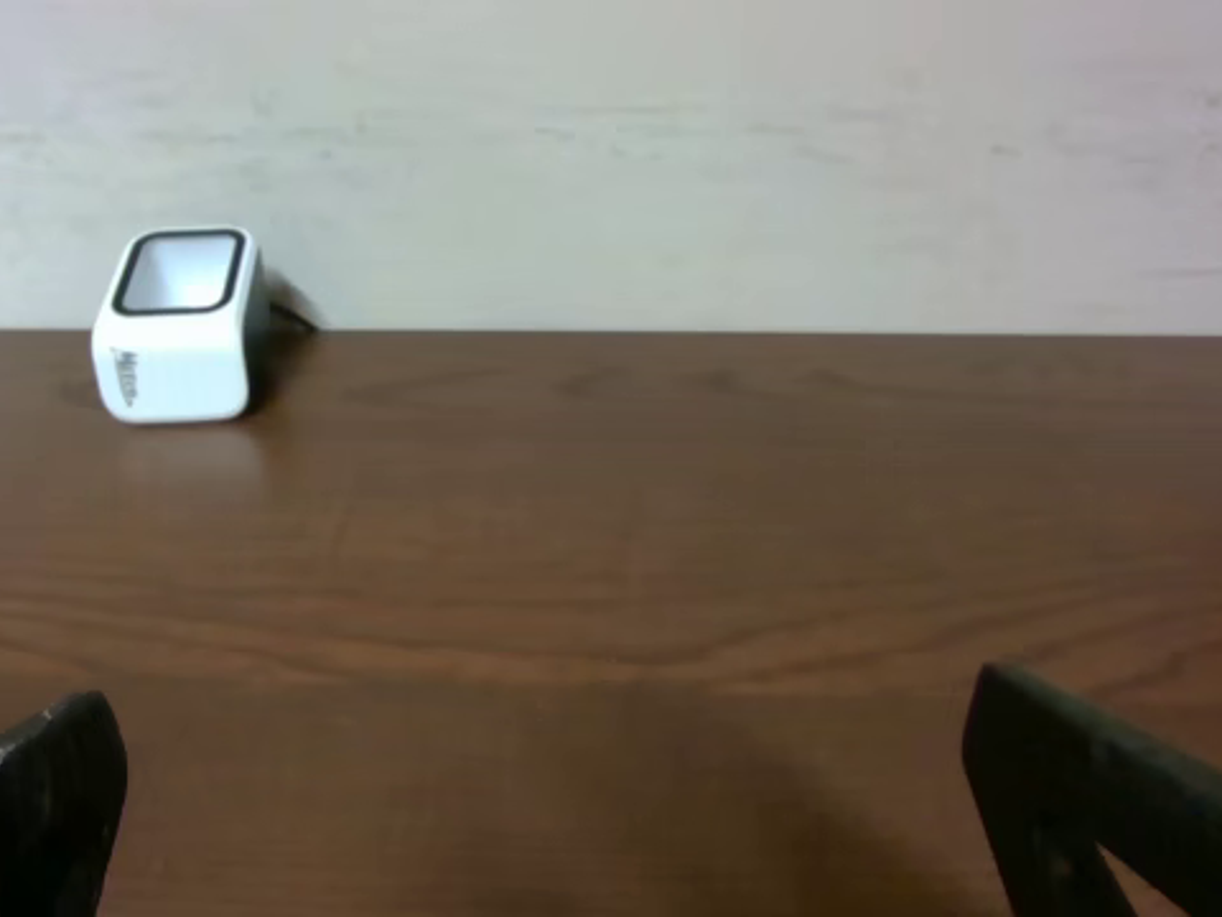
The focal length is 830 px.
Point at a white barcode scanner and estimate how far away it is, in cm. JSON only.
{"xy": [169, 329], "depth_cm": 46.4}
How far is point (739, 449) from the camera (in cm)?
45.7
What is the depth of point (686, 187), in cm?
54.6
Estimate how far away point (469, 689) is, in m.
0.315
